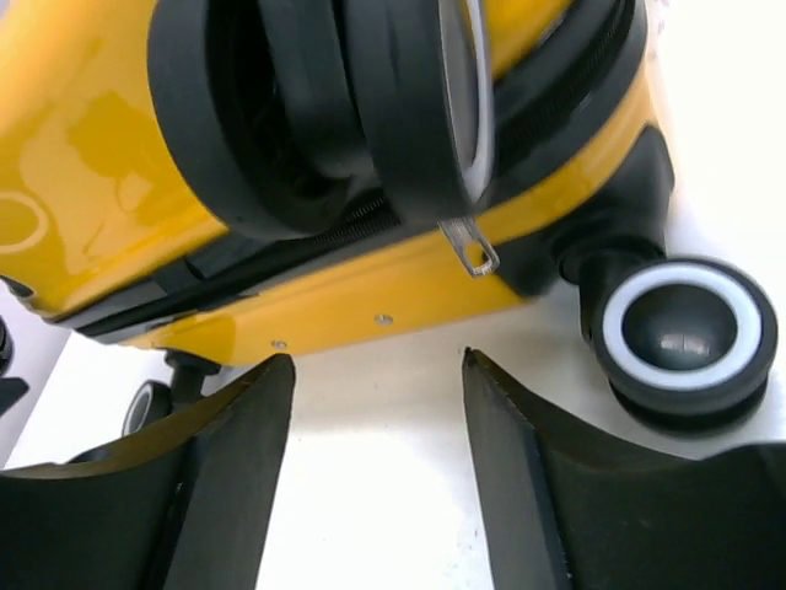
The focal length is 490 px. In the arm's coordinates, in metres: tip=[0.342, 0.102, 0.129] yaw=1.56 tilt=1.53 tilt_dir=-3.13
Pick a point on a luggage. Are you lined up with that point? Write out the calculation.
Luggage: at (236, 177)
Spot straight below the gripper: (533, 456)
Gap right in the picture ~ 0.018 m (measured in the arm's xy plane; from this camera angle, the point appears left of the landing spot)
Gap up in the picture ~ 0.006 m
Picture right, in the arm's axes = (cos(yaw), sin(yaw)) = (cos(1.56), sin(1.56)) = (0.011, 1.000)
Picture up, in the arm's axes = (-sin(yaw), cos(yaw)) = (-1.000, 0.011)
Move = gap right * picture right + gap up * picture up = 0.018 * (0.011, 1.000) + 0.006 * (-1.000, 0.011) = (-0.006, 0.018) m
Target = tip + move = (0.342, 0.102) + (-0.006, 0.018) = (0.336, 0.120) m
Distance to move = sqrt((-0.006)**2 + 0.018**2) = 0.019 m
Lined up (within 0.02 m)? 0.019 < 0.02, so yes
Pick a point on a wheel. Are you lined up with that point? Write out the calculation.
Wheel: at (685, 331)
Spot straight below the gripper: (533, 456)
Gap right in the picture ~ 0.078 m
Gap up in the picture ~ 0.018 m
Picture right, in the arm's axes = (cos(yaw), sin(yaw)) = (cos(1.56), sin(1.56)) = (0.011, 1.000)
Picture up, in the arm's axes = (-sin(yaw), cos(yaw)) = (-1.000, 0.011)
Move = gap right * picture right + gap up * picture up = 0.078 * (0.011, 1.000) + 0.018 * (-1.000, 0.011) = (-0.017, 0.078) m
Target = tip + move = (0.342, 0.102) + (-0.017, 0.078) = (0.325, 0.180) m
Distance to move = sqrt((-0.017)**2 + 0.078**2) = 0.080 m
Lined up (within 0.02 m)? 0.080 >= 0.02, so no
